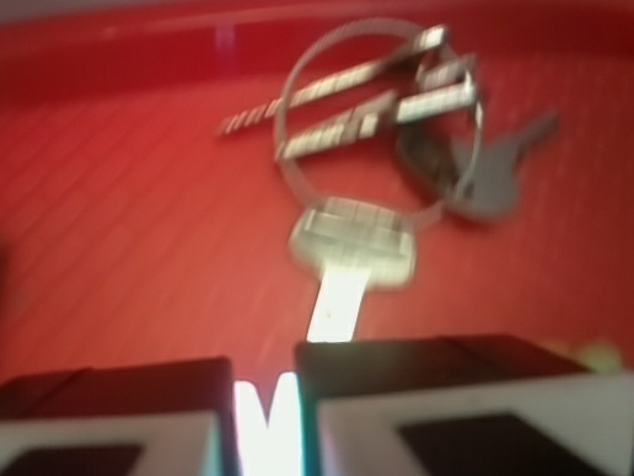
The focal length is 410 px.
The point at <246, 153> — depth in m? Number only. 0.116
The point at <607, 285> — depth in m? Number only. 0.111
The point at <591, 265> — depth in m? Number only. 0.113
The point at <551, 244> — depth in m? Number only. 0.113
